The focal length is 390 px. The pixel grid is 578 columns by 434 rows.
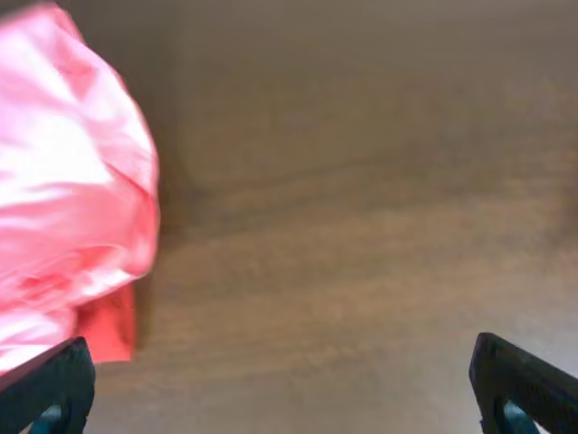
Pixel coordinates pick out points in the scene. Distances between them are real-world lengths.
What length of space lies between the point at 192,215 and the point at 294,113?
0.12 metres

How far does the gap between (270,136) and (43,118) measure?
0.16 meters

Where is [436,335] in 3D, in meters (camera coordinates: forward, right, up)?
(0.272, 0.103, -0.083)

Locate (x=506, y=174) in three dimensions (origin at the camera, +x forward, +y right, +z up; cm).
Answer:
(31.0, 17.3, 3.4)

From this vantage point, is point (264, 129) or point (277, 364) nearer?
point (277, 364)

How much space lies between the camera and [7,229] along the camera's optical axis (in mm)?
227

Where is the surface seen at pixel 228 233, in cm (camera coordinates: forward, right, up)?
(30.0, -4.7, -1.2)

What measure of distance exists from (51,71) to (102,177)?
72 mm

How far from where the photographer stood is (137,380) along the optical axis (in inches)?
10.51

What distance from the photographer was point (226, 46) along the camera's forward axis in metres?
0.36

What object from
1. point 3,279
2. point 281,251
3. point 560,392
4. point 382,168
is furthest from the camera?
point 382,168

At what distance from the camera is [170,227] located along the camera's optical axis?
30.2 cm

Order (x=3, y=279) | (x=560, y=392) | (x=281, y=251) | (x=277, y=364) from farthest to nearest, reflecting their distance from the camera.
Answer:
(x=281, y=251) → (x=277, y=364) → (x=3, y=279) → (x=560, y=392)

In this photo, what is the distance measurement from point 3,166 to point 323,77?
0.25m

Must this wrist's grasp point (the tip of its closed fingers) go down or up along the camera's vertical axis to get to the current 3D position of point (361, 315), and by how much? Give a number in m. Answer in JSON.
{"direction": "down", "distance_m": 0.036}

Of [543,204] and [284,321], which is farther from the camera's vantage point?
[543,204]

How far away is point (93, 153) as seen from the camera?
0.26 meters

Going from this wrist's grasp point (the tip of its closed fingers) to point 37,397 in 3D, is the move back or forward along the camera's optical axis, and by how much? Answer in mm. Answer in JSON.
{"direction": "back", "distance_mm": 21}

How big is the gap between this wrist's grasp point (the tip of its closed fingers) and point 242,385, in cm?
19.0

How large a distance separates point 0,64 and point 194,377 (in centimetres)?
23.0

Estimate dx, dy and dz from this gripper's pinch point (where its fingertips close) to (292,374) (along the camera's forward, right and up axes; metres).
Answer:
(0.171, 0.004, -0.073)

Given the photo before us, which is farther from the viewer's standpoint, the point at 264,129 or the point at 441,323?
the point at 264,129

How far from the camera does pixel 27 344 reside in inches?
8.65

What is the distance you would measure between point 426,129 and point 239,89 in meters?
0.16

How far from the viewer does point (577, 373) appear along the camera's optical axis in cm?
26.3

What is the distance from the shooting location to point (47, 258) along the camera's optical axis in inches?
8.49

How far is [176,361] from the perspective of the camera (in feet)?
0.89
